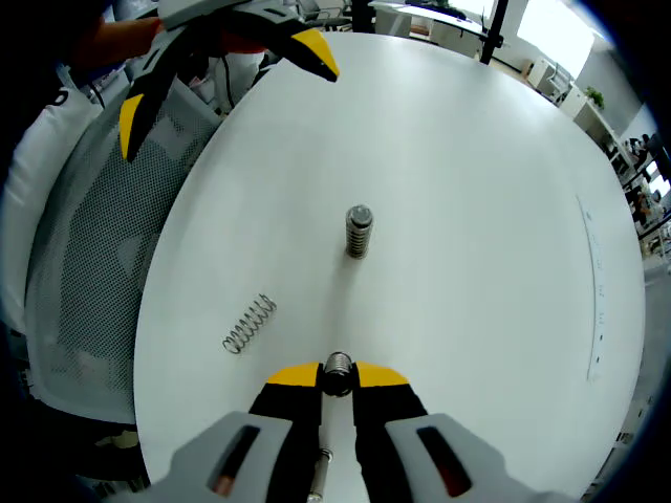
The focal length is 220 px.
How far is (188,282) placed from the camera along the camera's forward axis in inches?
6.61

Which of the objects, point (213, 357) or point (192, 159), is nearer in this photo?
point (213, 357)

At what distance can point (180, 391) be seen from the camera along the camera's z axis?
0.14 metres

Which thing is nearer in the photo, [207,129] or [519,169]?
[519,169]

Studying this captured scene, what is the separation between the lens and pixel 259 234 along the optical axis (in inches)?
7.03

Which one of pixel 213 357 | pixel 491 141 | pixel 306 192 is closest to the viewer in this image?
pixel 213 357

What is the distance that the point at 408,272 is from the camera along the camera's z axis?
165mm

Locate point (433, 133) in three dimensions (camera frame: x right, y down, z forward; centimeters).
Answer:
(11.0, -14.8, 21.1)

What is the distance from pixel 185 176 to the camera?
0.22m

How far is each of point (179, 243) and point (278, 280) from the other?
118 mm

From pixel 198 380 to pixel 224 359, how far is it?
0.04 meters

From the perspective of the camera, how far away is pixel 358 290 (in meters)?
0.16

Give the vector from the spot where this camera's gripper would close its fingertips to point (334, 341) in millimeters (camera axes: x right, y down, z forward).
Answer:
(-7, -3, 27)

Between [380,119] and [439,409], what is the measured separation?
0.30 metres

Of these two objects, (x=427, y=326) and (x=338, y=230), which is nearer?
(x=427, y=326)

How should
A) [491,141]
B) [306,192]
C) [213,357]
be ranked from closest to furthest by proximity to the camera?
1. [213,357]
2. [306,192]
3. [491,141]

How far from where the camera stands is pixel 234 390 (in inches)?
5.56

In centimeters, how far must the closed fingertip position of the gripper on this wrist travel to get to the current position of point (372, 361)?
3.2

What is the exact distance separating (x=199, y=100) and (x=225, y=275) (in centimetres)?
25.7

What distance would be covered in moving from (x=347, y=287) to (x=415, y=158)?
0.482 feet

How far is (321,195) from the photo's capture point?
18.7 cm

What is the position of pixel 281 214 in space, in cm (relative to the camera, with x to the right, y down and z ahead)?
(-5.0, -4.0, 18.3)

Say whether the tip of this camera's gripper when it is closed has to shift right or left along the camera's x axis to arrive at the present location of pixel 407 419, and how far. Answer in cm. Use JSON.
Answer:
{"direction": "right", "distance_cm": 1.7}

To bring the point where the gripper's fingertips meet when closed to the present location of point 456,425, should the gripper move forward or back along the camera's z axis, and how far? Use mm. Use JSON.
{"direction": "back", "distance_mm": 80}

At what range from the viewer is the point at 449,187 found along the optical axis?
188 mm

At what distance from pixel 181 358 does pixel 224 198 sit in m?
0.16

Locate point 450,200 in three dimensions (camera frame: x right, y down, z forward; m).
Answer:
(0.104, -0.056, 0.183)
